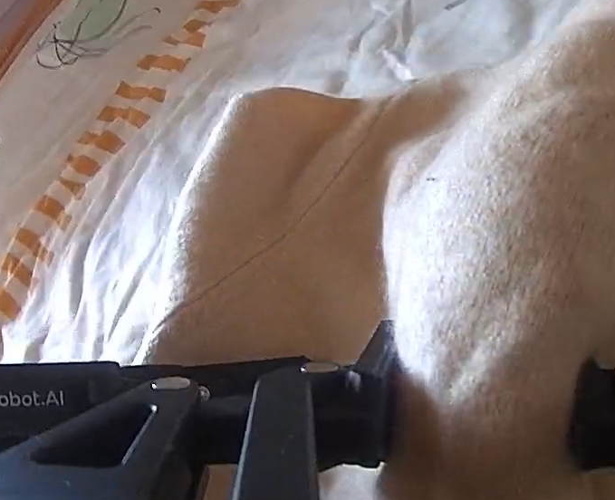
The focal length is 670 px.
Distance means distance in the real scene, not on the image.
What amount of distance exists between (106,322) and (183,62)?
282mm

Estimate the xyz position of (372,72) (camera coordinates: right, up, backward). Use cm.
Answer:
(3.4, 9.7, -36.3)

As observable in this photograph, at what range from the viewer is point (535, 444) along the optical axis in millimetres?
104

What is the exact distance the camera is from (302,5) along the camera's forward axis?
0.507m

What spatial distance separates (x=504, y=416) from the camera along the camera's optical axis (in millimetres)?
106

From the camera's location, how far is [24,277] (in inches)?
23.30

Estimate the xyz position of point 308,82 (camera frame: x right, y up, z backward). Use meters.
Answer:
(-0.001, 0.102, -0.409)

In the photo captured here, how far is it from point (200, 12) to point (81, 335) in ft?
1.215

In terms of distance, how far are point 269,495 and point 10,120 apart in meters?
0.754

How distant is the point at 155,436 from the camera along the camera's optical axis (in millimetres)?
83

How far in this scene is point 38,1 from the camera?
0.944 meters

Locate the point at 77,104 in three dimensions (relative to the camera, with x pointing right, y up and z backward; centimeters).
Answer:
(-25.2, 14.6, -68.7)

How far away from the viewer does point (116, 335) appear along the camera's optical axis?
1.325 ft

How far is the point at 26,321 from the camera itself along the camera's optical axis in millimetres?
545

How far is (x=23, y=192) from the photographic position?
0.654 m
